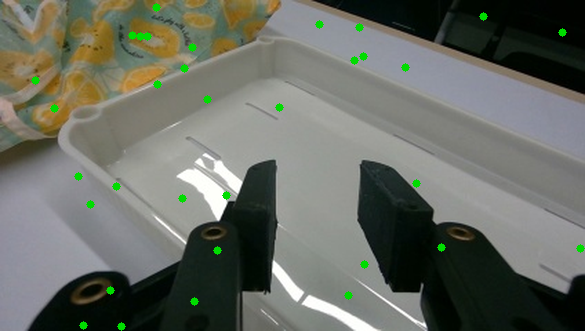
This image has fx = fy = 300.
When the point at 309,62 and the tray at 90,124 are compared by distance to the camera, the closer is the tray at 90,124.
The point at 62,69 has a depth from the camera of 9.3in.
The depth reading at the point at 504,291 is 2.1in.
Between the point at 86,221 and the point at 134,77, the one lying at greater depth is the point at 134,77.
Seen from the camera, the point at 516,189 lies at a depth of 8.9in.
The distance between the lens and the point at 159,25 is 11.4in.
